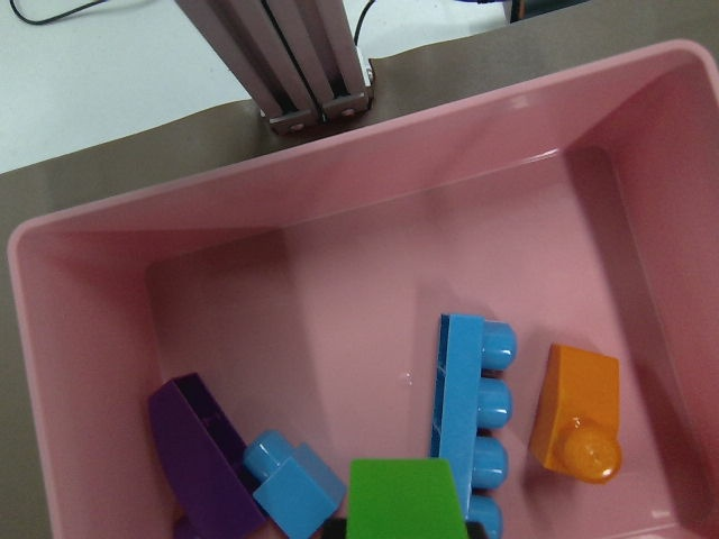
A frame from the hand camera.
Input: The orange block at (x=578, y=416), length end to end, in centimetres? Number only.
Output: 6.8
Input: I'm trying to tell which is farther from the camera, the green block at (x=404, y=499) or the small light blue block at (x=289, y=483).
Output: small light blue block
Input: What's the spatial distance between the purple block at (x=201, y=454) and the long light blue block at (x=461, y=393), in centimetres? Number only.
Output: 14.8
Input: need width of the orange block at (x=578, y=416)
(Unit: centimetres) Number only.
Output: 4.2
